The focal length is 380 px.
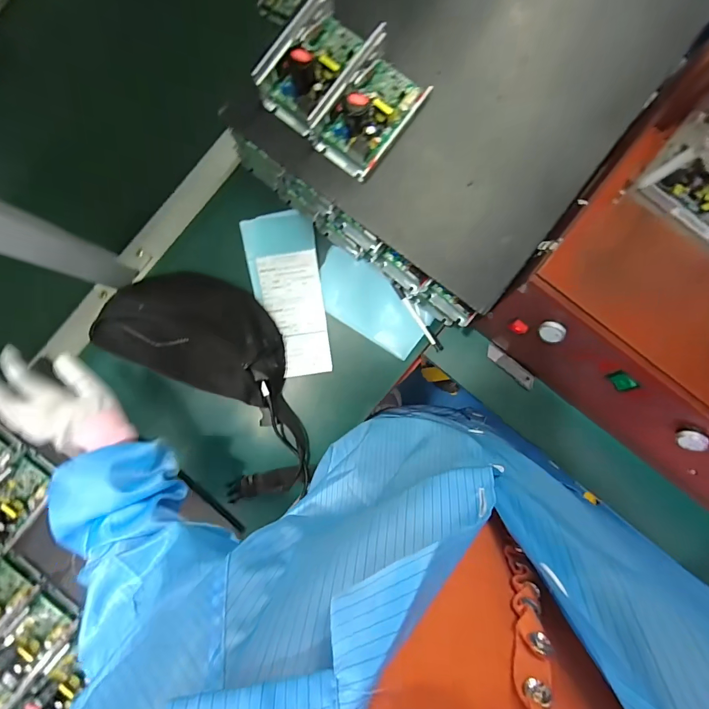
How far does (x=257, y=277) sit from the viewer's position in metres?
0.563

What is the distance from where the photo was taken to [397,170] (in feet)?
1.458

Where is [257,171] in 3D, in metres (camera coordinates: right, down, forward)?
(-0.143, -0.271, 0.559)

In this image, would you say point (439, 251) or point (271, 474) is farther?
point (271, 474)

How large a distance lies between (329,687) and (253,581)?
0.101 m

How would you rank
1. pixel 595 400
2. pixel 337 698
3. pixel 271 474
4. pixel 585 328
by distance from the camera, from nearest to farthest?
1. pixel 337 698
2. pixel 585 328
3. pixel 595 400
4. pixel 271 474

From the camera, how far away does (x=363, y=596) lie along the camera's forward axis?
17.7cm

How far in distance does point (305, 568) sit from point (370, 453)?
180 millimetres

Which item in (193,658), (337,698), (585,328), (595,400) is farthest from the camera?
(595,400)

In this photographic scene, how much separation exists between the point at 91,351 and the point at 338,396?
1.219ft

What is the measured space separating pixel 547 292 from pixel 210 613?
16.13 inches

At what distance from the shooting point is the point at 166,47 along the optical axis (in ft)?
1.704

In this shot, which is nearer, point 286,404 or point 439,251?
point 439,251

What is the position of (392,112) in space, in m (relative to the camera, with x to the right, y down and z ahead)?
(0.042, -0.264, 0.412)

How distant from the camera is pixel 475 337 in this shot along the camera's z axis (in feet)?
1.820

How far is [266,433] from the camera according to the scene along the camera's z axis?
0.590 m

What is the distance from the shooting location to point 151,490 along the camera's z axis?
0.396 m

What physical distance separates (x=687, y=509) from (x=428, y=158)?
0.612m

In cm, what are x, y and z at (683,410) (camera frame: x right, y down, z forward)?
(36.1, 6.1, 41.4)

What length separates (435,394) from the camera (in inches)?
49.31

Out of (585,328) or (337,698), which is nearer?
(337,698)

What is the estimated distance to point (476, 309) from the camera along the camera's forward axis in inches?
17.09

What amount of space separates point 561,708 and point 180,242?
2.103 feet
